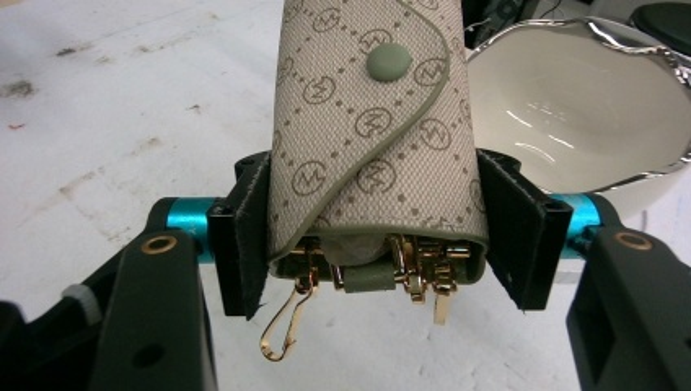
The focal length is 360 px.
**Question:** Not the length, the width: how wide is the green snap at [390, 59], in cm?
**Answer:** 1.1cm

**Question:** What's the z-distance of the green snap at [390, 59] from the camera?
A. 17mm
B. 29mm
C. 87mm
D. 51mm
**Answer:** C

